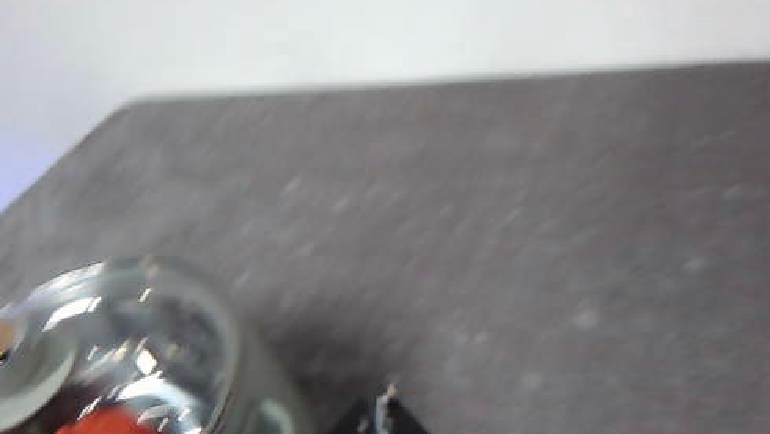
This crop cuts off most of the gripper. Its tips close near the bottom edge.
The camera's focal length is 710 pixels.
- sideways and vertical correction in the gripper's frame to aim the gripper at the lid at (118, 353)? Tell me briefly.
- You'd move 18.4 centimetres left and 16.1 centimetres down.
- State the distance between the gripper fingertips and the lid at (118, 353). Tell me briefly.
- About 41.8 centimetres from the lid.
